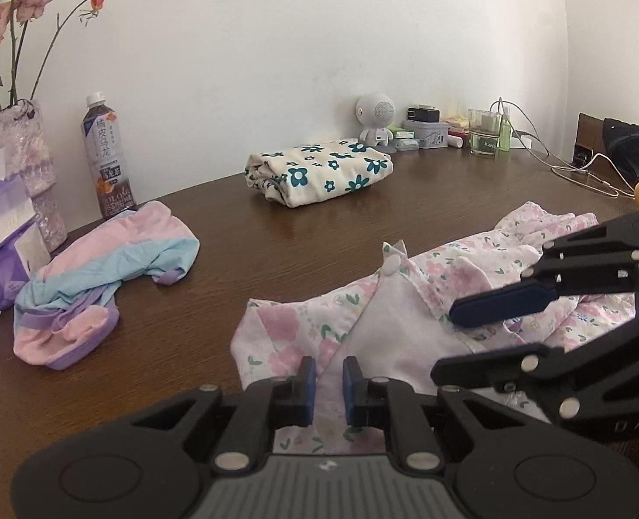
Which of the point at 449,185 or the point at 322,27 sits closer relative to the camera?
the point at 449,185

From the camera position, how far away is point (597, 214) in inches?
14.54

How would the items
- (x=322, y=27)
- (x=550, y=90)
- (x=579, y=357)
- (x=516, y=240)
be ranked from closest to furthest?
(x=579, y=357) < (x=516, y=240) < (x=322, y=27) < (x=550, y=90)

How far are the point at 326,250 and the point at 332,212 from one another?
0.298ft

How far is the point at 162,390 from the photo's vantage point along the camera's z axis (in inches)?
6.52

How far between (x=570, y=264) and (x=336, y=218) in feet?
0.85

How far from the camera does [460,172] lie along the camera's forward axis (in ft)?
1.72

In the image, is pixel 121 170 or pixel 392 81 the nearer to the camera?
pixel 121 170

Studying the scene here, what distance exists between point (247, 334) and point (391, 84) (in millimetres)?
715

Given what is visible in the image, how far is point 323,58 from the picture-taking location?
1.891 ft

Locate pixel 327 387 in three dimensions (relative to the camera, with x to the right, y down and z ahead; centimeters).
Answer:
(0.4, 6.2, 14.8)

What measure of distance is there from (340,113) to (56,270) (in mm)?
598

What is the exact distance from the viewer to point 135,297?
25.1 cm

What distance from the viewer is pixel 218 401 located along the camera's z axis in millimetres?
85

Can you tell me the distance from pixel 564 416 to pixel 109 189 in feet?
1.85

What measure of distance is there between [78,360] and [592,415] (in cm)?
29.5

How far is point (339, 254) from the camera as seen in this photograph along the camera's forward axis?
0.949 feet

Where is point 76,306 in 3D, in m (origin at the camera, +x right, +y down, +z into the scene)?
(-0.212, 0.035, 0.223)

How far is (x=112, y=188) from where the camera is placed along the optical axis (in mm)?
425

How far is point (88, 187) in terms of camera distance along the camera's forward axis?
1.446ft

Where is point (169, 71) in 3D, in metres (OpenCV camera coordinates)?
(-0.257, -0.330, 0.447)

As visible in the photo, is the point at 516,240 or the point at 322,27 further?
the point at 322,27

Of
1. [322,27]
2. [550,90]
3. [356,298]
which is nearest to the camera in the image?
[356,298]
